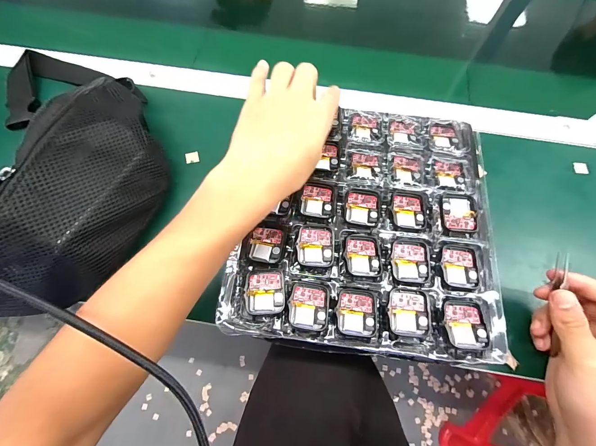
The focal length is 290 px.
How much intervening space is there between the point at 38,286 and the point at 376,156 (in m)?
0.362

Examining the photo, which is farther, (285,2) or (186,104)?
(285,2)

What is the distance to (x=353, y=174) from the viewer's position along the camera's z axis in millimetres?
334

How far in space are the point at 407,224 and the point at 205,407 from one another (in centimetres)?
86.7

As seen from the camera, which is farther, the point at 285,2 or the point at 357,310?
the point at 285,2

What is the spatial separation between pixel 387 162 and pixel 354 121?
71 mm

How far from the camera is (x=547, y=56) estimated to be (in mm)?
1098

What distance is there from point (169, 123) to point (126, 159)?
4.55 inches

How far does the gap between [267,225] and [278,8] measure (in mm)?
1195

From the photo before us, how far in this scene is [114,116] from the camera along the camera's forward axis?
0.296m

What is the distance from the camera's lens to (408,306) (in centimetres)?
26.9

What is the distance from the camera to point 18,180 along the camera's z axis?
0.779 ft

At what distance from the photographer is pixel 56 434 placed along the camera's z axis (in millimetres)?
192

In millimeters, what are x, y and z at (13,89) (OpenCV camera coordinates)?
(-382, -179, 389)

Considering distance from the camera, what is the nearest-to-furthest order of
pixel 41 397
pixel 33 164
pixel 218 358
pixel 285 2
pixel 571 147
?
pixel 41 397 → pixel 33 164 → pixel 571 147 → pixel 218 358 → pixel 285 2

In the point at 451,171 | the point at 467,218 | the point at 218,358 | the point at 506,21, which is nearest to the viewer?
the point at 467,218

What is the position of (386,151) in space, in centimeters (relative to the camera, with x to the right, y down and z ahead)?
(10.6, -8.5, 34.7)

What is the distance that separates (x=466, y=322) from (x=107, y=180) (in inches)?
14.28

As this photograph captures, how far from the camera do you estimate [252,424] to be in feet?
1.228

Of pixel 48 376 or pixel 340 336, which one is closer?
pixel 48 376

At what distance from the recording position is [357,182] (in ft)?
1.076

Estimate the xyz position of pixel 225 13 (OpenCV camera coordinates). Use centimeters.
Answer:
(-26.7, -77.5, 107.1)

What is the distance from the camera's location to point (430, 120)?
357 millimetres
